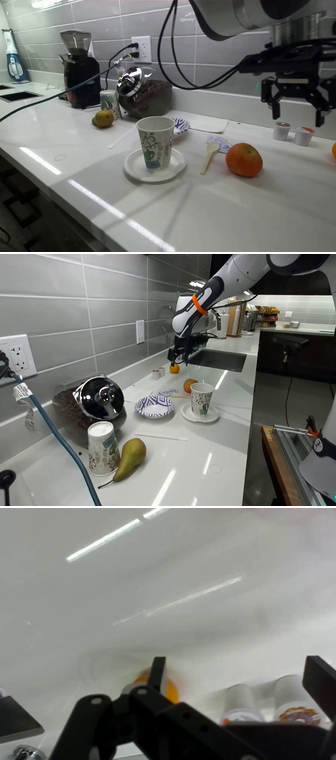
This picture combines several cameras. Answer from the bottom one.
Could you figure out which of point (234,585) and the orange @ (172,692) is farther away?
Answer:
The orange @ (172,692)
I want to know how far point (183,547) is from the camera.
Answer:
Around 22.6 cm
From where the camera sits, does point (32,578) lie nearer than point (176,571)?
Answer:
No
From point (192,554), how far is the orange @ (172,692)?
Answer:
Around 15.4 cm
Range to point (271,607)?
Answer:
Around 23.8 cm
